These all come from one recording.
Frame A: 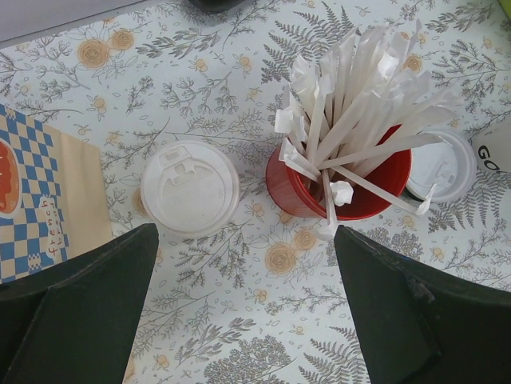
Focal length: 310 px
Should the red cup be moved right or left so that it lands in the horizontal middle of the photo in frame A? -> left
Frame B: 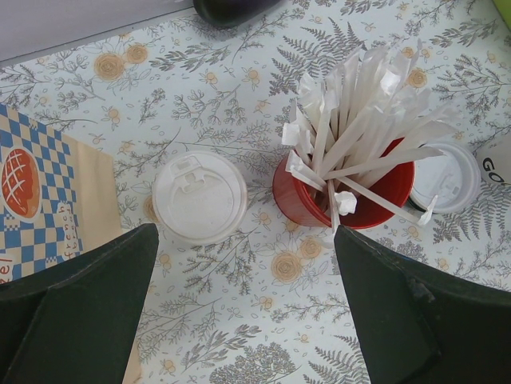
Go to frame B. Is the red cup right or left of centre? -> right
